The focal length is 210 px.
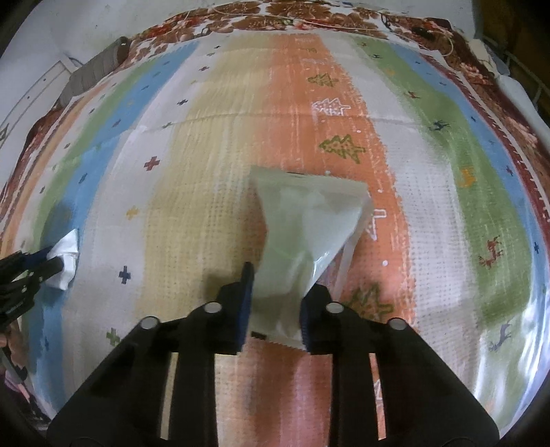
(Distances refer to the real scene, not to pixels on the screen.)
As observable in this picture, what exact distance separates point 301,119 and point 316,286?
0.557 ft

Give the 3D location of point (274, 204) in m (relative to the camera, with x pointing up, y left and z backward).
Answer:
(0.006, -0.001, -0.100)

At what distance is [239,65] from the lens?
0.924ft

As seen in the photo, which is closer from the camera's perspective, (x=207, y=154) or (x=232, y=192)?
(x=232, y=192)

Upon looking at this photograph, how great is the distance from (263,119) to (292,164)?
70mm

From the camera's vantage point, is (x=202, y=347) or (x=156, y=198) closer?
(x=202, y=347)

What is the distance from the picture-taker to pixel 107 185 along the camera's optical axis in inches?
7.37

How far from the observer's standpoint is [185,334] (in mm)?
60

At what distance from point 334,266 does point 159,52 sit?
73.8 centimetres

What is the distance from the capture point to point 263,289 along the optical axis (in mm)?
93

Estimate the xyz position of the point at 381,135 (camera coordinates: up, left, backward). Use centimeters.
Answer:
(8.3, -10.9, -18.2)

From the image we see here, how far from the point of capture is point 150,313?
12.4 cm

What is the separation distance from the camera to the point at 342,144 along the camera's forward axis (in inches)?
7.00

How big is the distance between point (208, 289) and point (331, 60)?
1.229 feet

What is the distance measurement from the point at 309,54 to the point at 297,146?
0.835 feet

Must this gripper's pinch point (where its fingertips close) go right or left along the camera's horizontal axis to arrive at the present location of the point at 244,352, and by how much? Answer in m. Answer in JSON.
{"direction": "left", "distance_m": 0.018}

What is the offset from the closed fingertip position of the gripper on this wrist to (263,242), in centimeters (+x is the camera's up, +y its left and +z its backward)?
(2.0, 0.7, -1.4)

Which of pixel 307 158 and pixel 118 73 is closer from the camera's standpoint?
pixel 307 158

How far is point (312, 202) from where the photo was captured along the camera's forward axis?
96 mm

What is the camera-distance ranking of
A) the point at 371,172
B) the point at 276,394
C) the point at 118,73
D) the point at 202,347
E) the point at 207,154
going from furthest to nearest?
the point at 118,73, the point at 207,154, the point at 371,172, the point at 276,394, the point at 202,347

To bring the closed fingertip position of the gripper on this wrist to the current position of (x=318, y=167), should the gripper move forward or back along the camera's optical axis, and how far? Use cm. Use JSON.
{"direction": "forward", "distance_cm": 3.8}

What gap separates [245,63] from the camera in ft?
0.93

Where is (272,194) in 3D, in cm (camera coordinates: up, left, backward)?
(1.1, 0.0, -10.3)

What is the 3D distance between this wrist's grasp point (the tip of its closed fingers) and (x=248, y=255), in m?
0.02

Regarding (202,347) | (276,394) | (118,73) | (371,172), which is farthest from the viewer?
(118,73)

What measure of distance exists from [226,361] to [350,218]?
0.11m

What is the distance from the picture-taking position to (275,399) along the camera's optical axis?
3.69 inches
